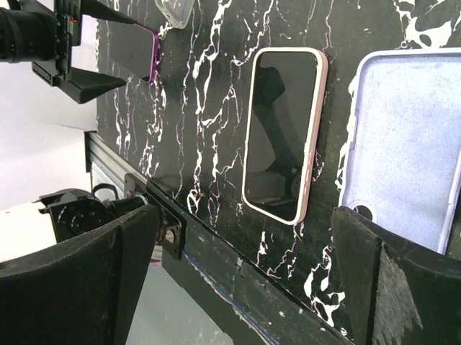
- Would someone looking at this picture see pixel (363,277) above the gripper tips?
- No
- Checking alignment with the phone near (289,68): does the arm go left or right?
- Right
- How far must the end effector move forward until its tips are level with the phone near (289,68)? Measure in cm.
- 15.1 cm
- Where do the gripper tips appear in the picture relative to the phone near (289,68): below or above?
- Below
